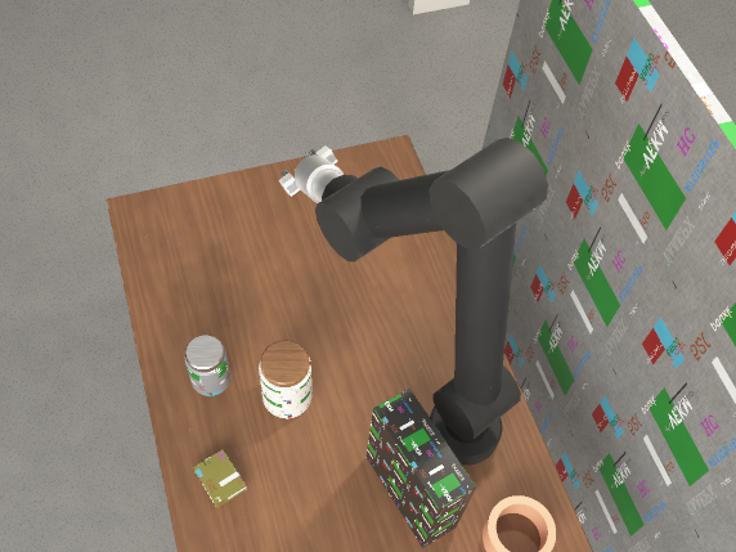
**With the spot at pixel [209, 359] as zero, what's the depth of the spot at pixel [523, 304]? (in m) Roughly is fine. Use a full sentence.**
Subtracting the depth of the spot at pixel [209, 359] from that of the spot at pixel [523, 304] gives 0.5 meters.

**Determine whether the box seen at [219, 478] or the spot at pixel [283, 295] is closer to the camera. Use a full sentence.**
Between the box seen at [219, 478] and the spot at pixel [283, 295], the one that comes first in depth is the box seen at [219, 478].

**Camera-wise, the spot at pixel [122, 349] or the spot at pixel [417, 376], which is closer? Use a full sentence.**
Between the spot at pixel [122, 349] and the spot at pixel [417, 376], the lens is nearest to the spot at pixel [417, 376].

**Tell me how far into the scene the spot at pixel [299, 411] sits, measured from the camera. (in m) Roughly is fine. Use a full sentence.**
From the viewpoint of this photo, the spot at pixel [299, 411] is 1.4 meters away.

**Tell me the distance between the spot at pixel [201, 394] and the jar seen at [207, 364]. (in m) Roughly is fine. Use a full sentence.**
The distance separating the spot at pixel [201, 394] and the jar seen at [207, 364] is roughly 0.1 meters.

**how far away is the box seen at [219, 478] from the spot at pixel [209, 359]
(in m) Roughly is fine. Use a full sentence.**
A straight line from the spot at pixel [209, 359] to the box seen at [219, 478] would be 0.2 meters long.

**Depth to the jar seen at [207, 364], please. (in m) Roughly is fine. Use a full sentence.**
From where the picture was taken, the jar seen at [207, 364] is about 1.3 meters away.

